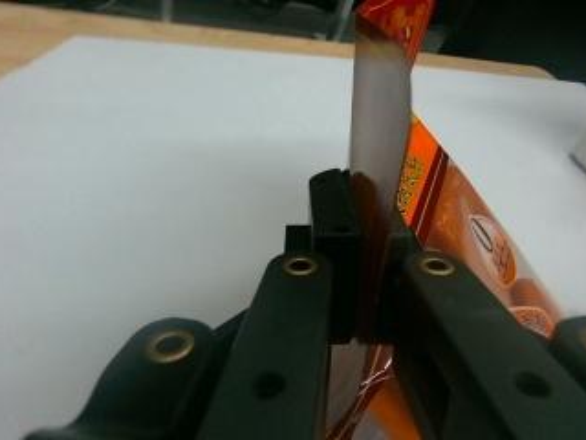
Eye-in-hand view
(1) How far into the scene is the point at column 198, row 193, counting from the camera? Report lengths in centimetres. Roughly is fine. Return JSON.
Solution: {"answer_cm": 24}
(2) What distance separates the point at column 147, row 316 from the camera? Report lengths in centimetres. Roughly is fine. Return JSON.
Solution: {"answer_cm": 19}
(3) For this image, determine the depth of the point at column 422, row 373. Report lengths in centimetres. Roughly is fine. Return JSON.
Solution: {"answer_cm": 7}
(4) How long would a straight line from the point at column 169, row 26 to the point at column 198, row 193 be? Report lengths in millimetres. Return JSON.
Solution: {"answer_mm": 235}
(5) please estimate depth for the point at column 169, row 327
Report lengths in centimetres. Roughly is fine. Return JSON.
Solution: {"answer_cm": 6}
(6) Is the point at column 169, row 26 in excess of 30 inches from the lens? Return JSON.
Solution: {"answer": false}
